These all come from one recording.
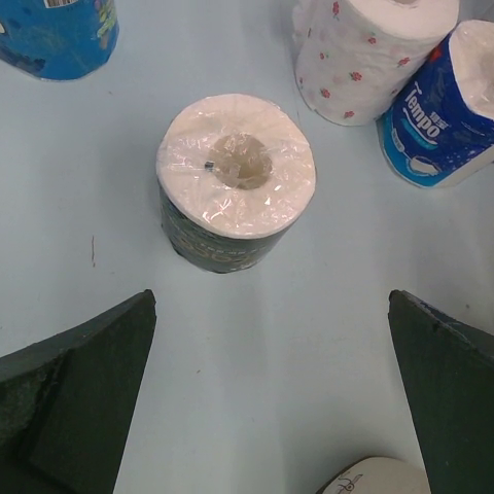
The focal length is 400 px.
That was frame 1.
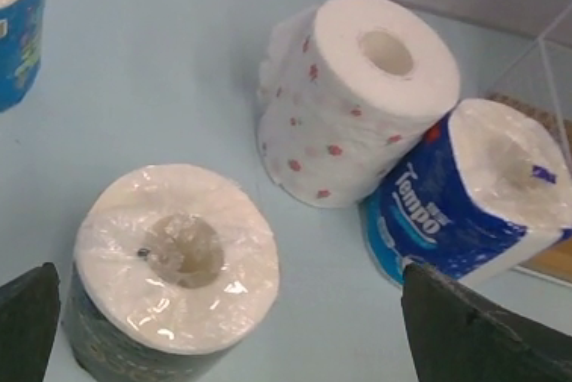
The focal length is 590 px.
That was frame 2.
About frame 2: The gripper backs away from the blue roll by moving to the left.
